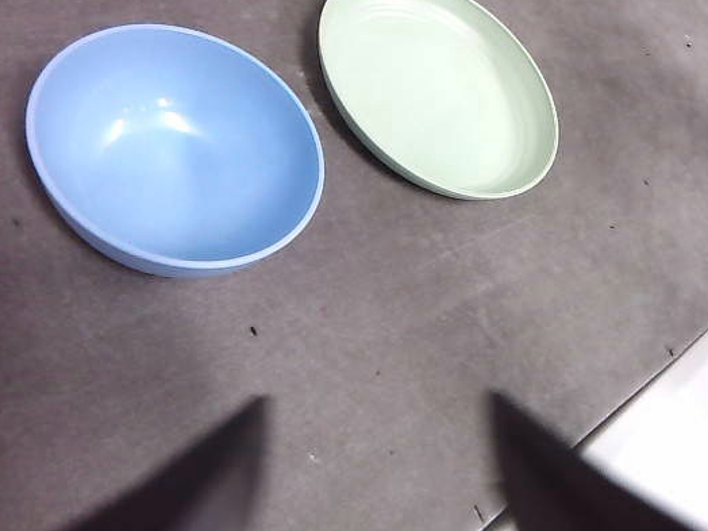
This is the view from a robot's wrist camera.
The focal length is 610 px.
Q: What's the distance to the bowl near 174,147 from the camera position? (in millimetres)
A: 344 mm
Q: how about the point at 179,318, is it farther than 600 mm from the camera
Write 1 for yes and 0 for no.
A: 0
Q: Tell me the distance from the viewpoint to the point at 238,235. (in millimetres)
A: 325 mm
